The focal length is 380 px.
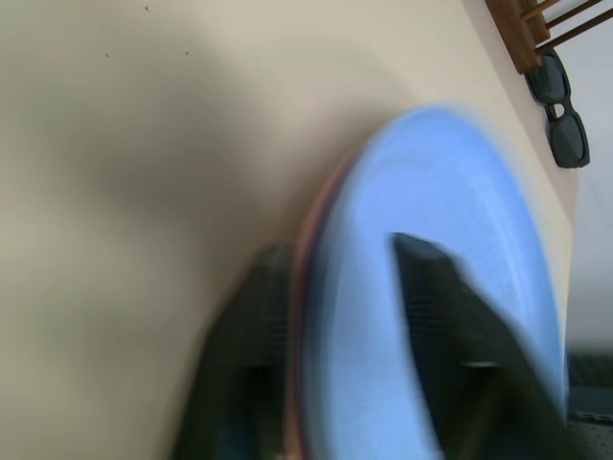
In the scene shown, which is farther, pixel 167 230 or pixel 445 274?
pixel 167 230

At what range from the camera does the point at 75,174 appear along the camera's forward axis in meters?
0.106

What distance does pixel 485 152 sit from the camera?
0.202 meters

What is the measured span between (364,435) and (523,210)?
0.573 feet

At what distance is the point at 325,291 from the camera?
0.095 meters

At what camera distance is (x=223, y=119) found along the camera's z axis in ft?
0.459

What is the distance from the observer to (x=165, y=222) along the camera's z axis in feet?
0.387

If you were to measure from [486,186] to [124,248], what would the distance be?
182 mm

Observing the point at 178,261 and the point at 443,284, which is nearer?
the point at 443,284

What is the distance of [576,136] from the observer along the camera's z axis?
42.4 centimetres

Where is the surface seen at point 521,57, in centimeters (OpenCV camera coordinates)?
(23.6, -18.6, 40.2)

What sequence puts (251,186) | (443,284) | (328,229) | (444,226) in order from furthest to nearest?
(444,226) > (251,186) > (328,229) > (443,284)

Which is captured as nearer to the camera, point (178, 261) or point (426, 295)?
point (426, 295)

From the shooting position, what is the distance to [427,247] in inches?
3.47

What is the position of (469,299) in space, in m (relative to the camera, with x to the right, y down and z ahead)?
(0.033, 0.014, 0.073)

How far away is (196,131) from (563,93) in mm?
450

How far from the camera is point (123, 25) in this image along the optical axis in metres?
0.123

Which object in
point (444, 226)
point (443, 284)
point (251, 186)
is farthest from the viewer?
point (444, 226)

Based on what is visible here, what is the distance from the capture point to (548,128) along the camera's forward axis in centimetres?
46.2

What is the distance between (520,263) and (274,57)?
178mm

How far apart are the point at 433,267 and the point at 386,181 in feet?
0.256

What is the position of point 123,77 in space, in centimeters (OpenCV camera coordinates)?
(-5.7, -4.9, 11.9)

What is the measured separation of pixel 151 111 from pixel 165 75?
0.016m
